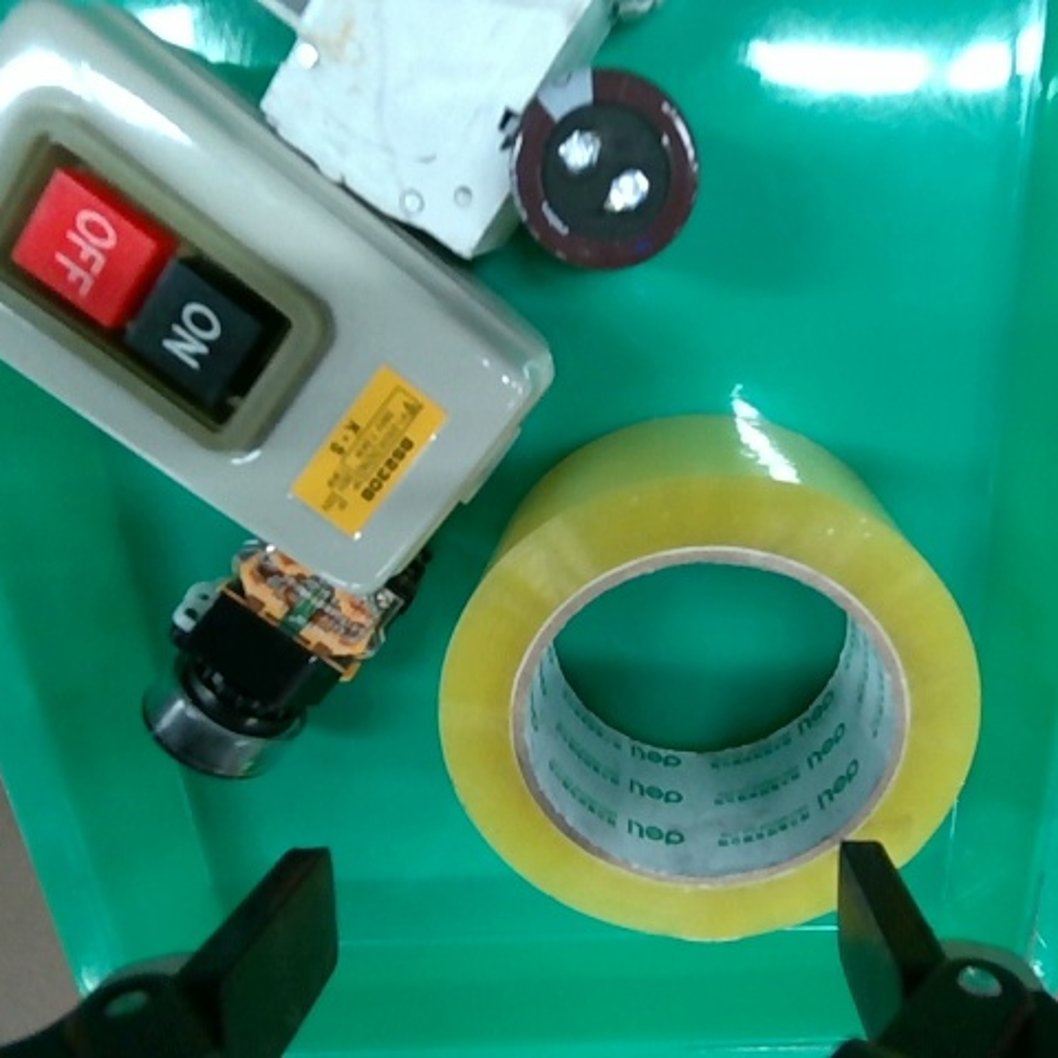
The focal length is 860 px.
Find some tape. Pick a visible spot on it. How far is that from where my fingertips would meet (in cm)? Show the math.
Where the fingertips would meet: at (590, 861), depth: about 16.4 cm
Tape: at (702, 673), depth: about 22.6 cm
Ahead = object depth - fingertip depth = 22.6 - 16.4 = 6.2 cm
Right of the fingertips: about 2.6 cm
Down from the fingertips: about -2.7 cm
Straight-line distance = sqrt(ahead^2 + right^2 + down^2) = sqrt(6.2^2 + 2.6^2 + (-2.7)^2) = 7.2 cm
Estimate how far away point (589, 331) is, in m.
0.192
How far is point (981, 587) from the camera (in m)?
0.214
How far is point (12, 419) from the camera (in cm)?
18.0
